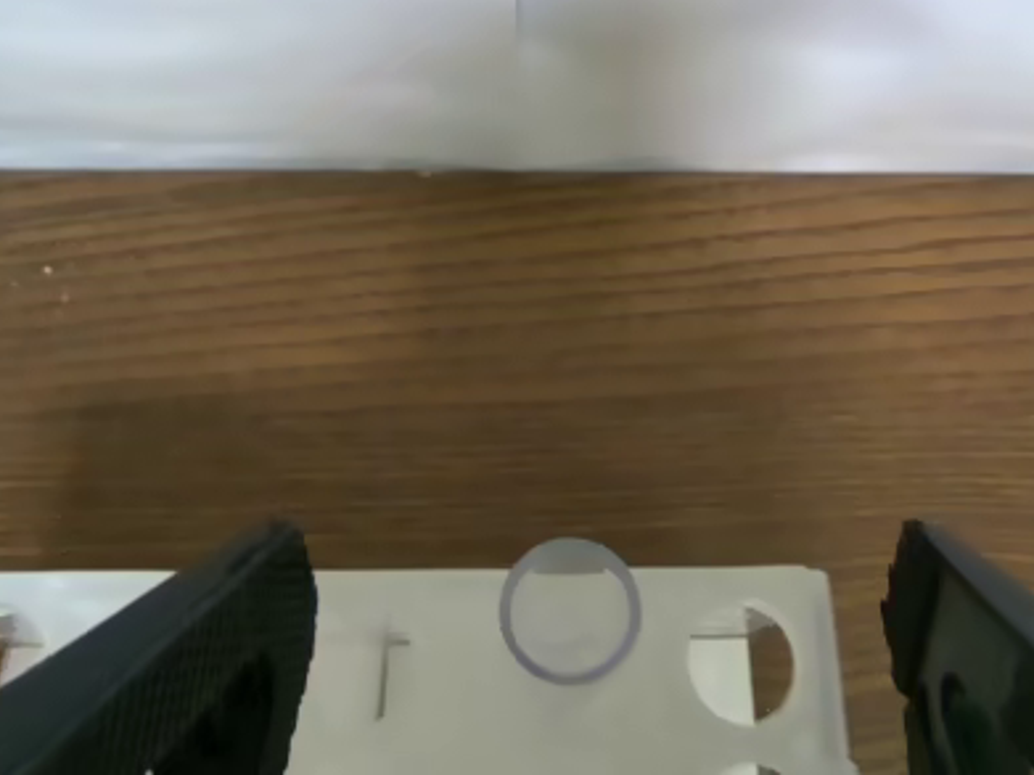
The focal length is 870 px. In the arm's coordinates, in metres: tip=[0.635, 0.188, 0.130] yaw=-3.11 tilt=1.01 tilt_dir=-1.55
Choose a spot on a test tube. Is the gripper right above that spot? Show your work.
Test tube: pixel (569, 612)
Where the gripper would land: (591, 640)
Gap right in the image ≈ -0.004 m
Gap up in the image ≈ 0.004 m
Image right, in the arm's axes = (cos(yaw), sin(yaw)) = (cos(-3.11), sin(-3.11)) = (-1.000, -0.032)
Image up, in the arm's axes = (-sin(yaw), cos(yaw)) = (0.032, -1.000)
Move = gap right × image right + gap up × image up = -0.004 × (-1.000, -0.032) + 0.004 × (0.032, -1.000) = (0.004, -0.004) m
Goal = tip + move = (0.635, 0.188) + (0.004, -0.004) = (0.639, 0.184) m
Distance to move = √(0.004² + (-0.004)²) = 0.006 m
Lined up (within 0.02 m)? 0.006 < 0.02, so yes
